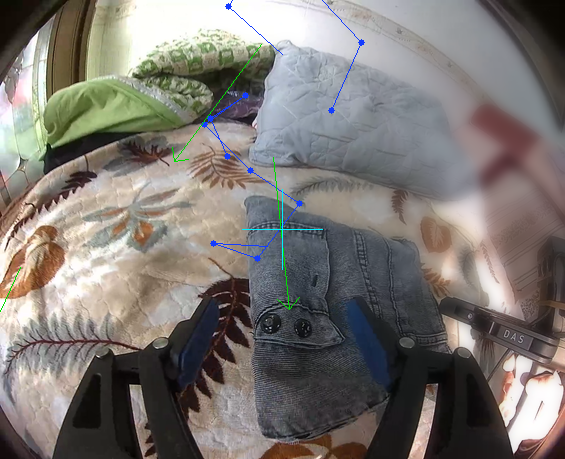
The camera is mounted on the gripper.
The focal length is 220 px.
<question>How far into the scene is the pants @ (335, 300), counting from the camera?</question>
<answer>17.2 cm</answer>
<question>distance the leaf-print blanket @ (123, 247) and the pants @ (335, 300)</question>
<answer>23.7 cm</answer>
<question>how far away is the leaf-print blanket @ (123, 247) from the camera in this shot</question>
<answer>20.6 cm</answer>
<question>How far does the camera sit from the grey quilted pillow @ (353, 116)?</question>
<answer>38.3 cm</answer>
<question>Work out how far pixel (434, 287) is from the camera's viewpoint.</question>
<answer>27.5 cm</answer>
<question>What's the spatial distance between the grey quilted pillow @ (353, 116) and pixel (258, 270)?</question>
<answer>39.4 cm</answer>
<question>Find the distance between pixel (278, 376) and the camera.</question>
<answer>11.9 cm</answer>
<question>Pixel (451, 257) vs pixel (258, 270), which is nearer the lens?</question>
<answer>pixel (258, 270)</answer>
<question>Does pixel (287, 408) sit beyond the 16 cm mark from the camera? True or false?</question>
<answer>false</answer>
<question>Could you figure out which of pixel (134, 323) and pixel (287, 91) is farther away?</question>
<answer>pixel (287, 91)</answer>
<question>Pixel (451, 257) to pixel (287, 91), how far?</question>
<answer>50.3 cm</answer>
